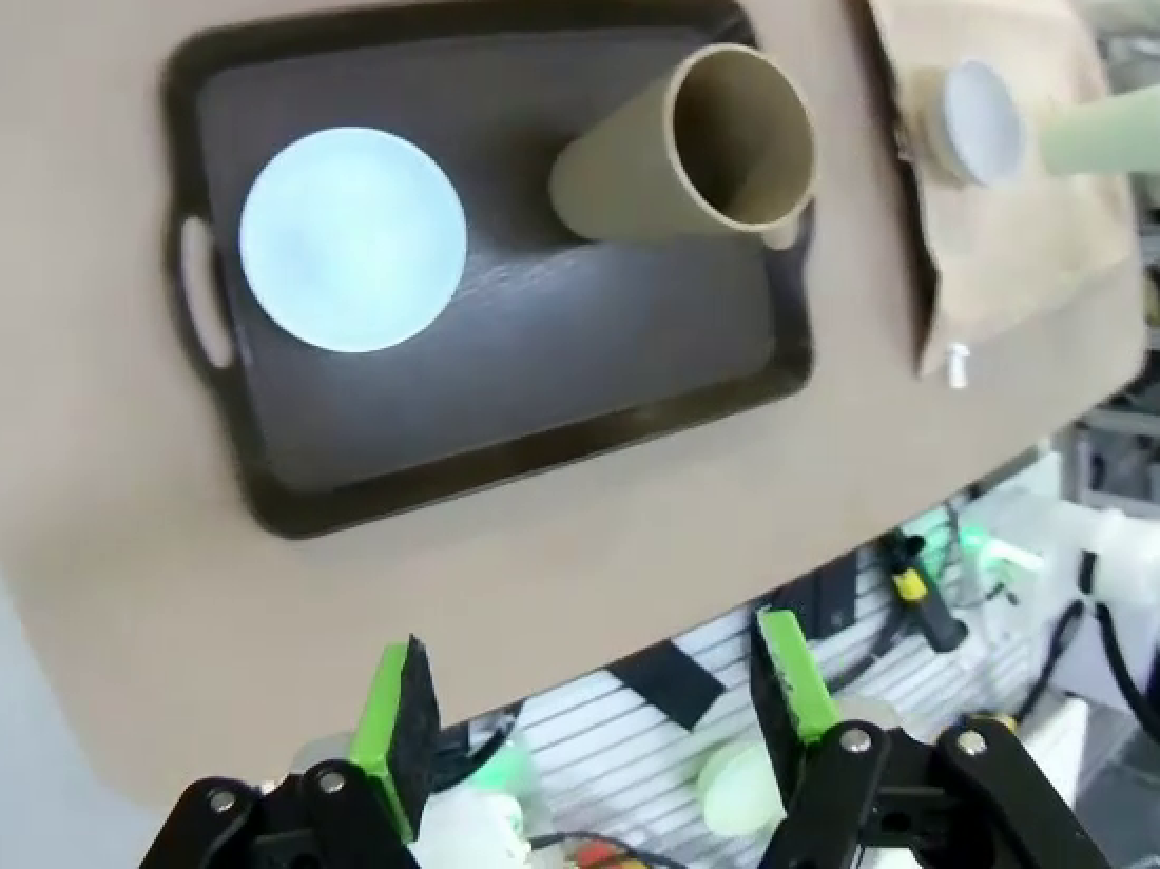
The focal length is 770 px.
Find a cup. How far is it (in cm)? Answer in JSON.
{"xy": [707, 157], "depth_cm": 42.3}
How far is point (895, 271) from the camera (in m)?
0.59
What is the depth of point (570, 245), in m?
0.47
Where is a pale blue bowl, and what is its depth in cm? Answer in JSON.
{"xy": [351, 216], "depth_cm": 39.9}
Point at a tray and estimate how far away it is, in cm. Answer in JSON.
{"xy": [572, 351], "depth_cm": 48.1}
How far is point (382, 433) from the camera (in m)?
0.44
